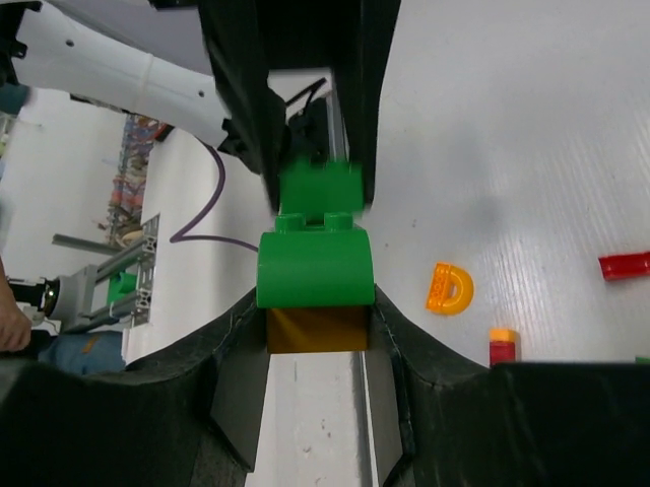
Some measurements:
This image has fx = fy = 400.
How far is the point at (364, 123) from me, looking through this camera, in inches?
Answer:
Depth: 6 inches.
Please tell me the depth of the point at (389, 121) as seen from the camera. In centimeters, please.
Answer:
49 centimeters, roughly.
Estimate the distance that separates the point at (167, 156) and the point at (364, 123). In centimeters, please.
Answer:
Roughly 89 centimeters.
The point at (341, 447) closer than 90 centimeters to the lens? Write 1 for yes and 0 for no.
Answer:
1
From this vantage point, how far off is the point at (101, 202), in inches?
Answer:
It's about 85 inches away.
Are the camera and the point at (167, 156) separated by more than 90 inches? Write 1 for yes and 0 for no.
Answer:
0
